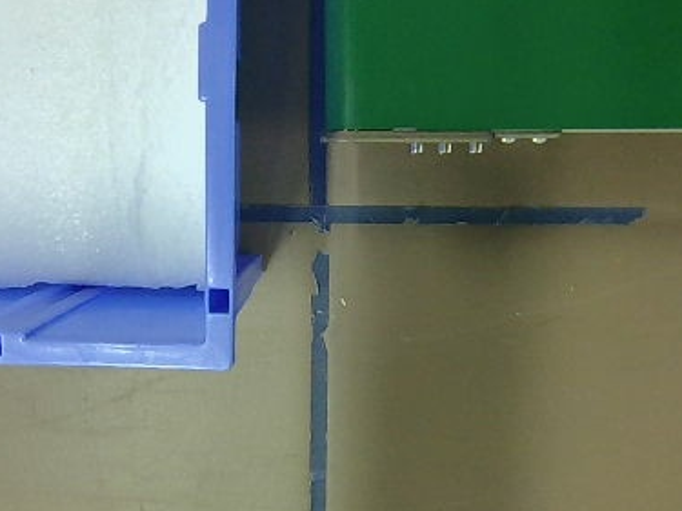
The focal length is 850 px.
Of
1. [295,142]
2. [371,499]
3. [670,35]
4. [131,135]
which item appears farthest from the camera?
[371,499]

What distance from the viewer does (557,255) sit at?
1.604ft

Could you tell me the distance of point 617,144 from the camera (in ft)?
1.57

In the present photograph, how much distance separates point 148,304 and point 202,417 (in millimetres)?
101

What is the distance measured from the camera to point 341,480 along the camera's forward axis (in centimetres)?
50.8

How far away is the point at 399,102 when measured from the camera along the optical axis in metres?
0.41

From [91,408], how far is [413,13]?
288 millimetres

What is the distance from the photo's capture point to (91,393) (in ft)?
1.63

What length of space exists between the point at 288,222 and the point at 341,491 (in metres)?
0.17

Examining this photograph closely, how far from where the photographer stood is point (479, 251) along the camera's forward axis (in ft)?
1.60

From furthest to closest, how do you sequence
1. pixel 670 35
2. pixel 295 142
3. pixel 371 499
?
1. pixel 371 499
2. pixel 295 142
3. pixel 670 35

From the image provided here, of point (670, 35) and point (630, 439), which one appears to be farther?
point (630, 439)

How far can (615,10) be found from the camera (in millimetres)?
404

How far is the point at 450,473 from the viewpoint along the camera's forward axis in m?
0.51

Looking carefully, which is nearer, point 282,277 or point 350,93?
point 350,93

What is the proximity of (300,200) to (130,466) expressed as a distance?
0.19 meters

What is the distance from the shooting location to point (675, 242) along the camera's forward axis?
489 millimetres

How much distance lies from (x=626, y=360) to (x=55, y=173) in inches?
13.35

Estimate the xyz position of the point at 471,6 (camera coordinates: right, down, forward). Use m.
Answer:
(0.061, -0.116, 0.406)

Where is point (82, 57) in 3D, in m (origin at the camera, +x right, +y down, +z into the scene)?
(-0.133, -0.101, 0.445)

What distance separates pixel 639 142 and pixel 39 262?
336 mm

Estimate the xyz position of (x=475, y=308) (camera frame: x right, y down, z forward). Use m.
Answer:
(0.078, 0.031, 0.493)

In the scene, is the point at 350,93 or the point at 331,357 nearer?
the point at 350,93
